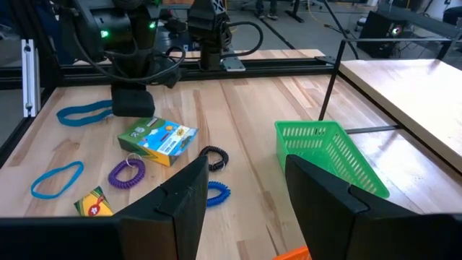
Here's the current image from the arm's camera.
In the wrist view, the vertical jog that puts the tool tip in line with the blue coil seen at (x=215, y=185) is 14.0 centimeters down.
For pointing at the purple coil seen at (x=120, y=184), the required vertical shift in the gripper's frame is down.
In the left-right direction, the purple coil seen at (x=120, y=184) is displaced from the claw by 16.6 centimeters left.
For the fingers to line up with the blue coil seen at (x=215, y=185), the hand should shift 3.3 centimeters left.
